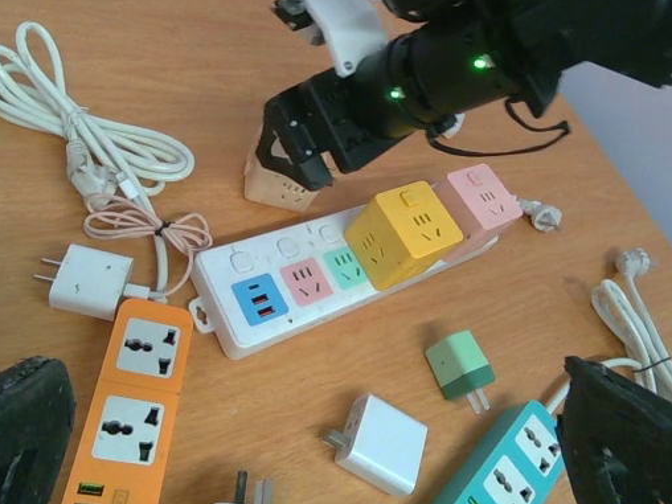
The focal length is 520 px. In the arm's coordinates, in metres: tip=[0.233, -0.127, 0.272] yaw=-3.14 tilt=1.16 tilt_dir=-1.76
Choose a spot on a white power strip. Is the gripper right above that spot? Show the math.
White power strip: at (237, 278)
Going straight down, the gripper lands: below the picture
Gap right in the picture ≈ 0.040 m
Gap up in the picture ≈ 0.157 m
Picture right, in the arm's axes = (cos(yaw), sin(yaw)) = (cos(-3.14), sin(-3.14)) = (-1.000, -0.002)
Picture up, in the arm's axes = (-sin(yaw), cos(yaw)) = (0.002, -1.000)
Move = gap right × picture right + gap up × picture up = 0.040 × (-1.000, -0.002) + 0.157 × (0.002, -1.000) = (-0.040, -0.157) m
Target = tip + move = (0.233, -0.127) + (-0.040, -0.157) = (0.193, -0.284) m
Distance to move = √((-0.040)² + (-0.157)²) = 0.162 m
Lined up (within 0.02 m)? 0.162 ≥ 0.02, so no
